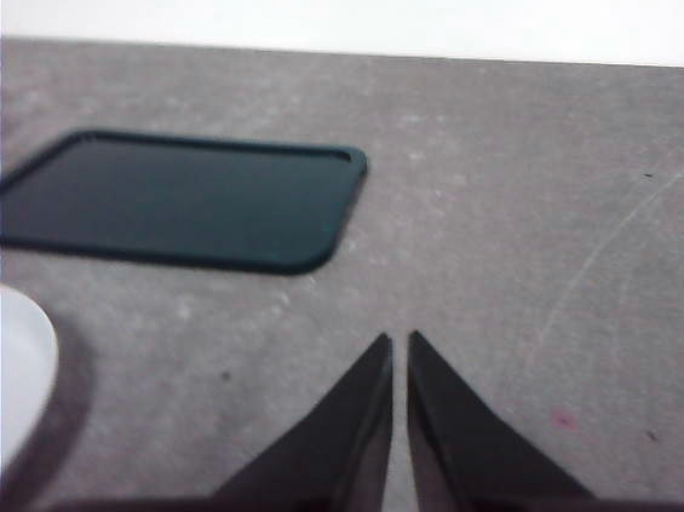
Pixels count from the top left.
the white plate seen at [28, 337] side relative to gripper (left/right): Left
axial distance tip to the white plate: 0.132 m
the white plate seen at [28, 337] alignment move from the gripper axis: 0.186 m left and 0.082 m down
